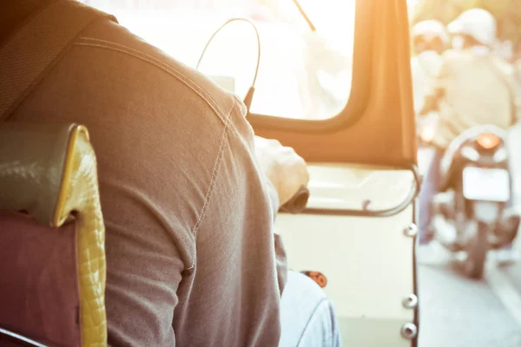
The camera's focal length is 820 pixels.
I'm curious how long the white helmet @ [475, 26] is.
roughly 0.27 metres

will need to grip the motorcycle rider @ [466, 92], how wide is it
roughly 0.48 metres

